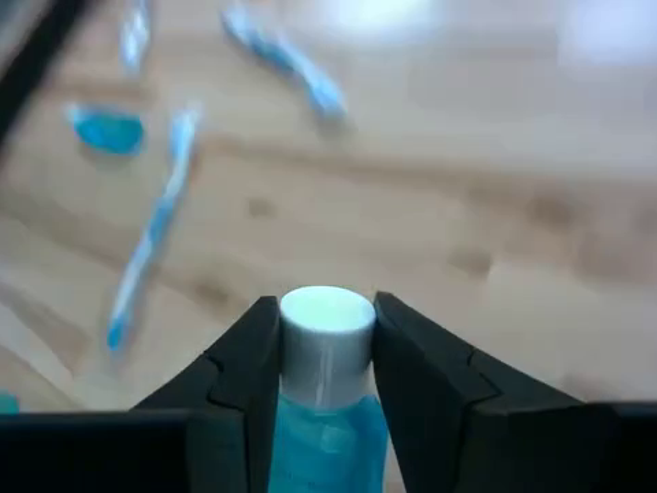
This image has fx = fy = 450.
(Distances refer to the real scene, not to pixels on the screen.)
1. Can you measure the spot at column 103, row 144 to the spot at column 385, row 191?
26.8 centimetres
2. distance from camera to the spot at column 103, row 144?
38.6 centimetres
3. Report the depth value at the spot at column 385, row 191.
27.6 centimetres
